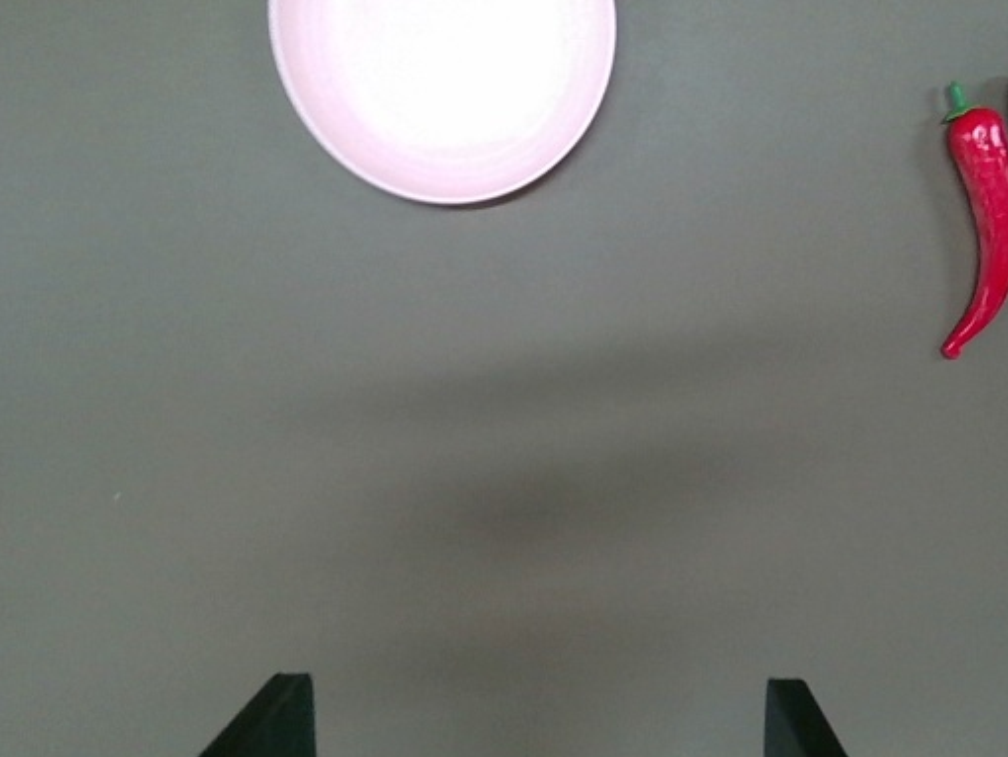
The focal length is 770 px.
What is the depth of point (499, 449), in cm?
52.8
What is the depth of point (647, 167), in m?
0.487
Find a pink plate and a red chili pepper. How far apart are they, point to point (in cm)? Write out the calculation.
Pink plate: at (447, 48), depth ≈ 45.8 cm
Red chili pepper: at (977, 129), depth ≈ 47.0 cm
Gap in the image plane ≈ 32.8 cm
Depth gap = 47.0 − 45.8 = 1.2 cm
Straight-line distance = √(gap in the image plane² + depth gap²) = √(32.8² + 1.2²) = 32.8 cm
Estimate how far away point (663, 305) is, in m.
0.509
